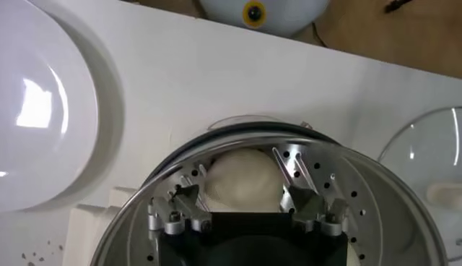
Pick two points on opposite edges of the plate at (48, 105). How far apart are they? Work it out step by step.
Actual size ~ 26.8 cm
Opposite edges: (49, 16), (49, 199)
Apparent size = 199 - 16 = 183 px
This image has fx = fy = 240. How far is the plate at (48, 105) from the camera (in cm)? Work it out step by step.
Distance = focal length * actual size / apparent size = 240 * 26.8 / 183 = 35.1 cm
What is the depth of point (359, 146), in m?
0.403
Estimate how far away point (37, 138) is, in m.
0.366
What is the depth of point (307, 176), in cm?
25.0
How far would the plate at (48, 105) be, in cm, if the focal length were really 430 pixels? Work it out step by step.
Distance = focal length * actual size / apparent size = 430 * 26.8 / 183 = 63.0 cm
